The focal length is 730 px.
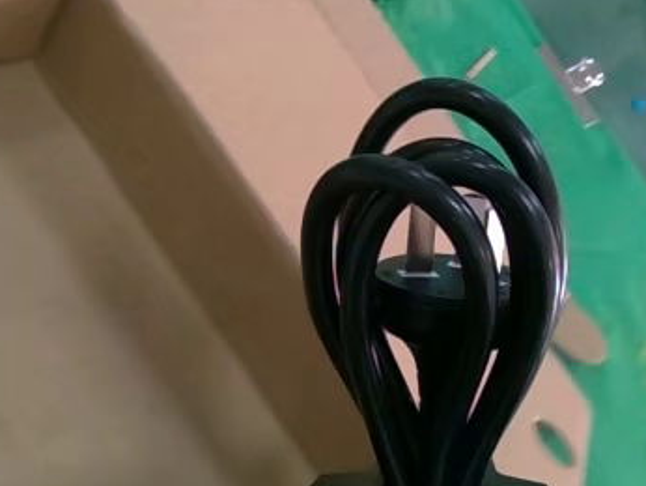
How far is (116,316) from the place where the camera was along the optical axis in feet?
0.862

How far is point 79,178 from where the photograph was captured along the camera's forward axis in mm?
276

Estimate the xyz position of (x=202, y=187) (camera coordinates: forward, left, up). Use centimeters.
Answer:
(26.4, 4.2, 2.0)

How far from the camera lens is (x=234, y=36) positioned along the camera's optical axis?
1.013 feet

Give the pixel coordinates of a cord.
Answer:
[434, 285]

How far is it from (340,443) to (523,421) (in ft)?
0.318

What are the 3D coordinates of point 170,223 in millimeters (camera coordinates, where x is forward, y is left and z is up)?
(278, 56, 8)

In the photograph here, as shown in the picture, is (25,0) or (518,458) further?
(518,458)

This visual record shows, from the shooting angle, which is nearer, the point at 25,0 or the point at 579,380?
the point at 25,0

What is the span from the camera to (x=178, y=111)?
0.257 metres

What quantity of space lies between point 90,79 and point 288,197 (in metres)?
0.084

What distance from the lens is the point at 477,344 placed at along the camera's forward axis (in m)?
0.121

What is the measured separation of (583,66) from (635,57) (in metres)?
2.539

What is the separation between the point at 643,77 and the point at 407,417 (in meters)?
3.020

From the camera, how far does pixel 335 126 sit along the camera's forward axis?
0.338m

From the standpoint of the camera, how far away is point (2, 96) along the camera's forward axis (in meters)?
0.271

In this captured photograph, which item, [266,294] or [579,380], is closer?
[266,294]

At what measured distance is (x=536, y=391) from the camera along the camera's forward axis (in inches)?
13.84
